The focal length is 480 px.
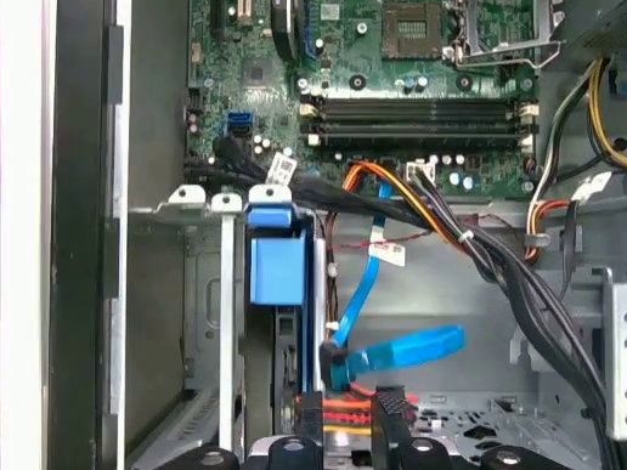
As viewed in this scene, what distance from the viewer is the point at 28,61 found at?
0.366m

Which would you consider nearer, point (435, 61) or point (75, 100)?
point (75, 100)

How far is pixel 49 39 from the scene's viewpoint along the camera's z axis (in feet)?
1.200

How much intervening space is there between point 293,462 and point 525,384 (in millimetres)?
294

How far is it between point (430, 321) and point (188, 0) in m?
0.289

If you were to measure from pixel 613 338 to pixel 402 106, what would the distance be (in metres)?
0.200

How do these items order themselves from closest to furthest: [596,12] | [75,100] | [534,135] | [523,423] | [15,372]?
[75,100]
[596,12]
[523,423]
[534,135]
[15,372]

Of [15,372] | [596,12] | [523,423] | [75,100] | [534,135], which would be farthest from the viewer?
[15,372]

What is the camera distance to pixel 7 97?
14.41 inches

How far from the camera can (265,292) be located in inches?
7.70

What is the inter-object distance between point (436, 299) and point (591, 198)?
0.421 ft

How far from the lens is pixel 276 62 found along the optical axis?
0.339 m

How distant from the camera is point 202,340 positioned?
0.352m

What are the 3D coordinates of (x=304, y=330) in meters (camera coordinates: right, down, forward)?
(-0.004, 0.041, 0.205)

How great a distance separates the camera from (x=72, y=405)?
0.181 meters

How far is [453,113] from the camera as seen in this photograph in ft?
1.072

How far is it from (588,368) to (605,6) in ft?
0.641

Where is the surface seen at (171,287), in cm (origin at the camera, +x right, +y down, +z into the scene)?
(-9.4, 3.5, 32.2)

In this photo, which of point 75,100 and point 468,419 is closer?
point 75,100

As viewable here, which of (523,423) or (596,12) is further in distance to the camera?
(523,423)

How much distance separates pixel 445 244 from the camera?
1.153ft

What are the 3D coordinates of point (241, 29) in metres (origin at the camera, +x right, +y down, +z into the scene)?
(-0.051, -0.146, 0.340)

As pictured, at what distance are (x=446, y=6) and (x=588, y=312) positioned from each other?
23.7 cm
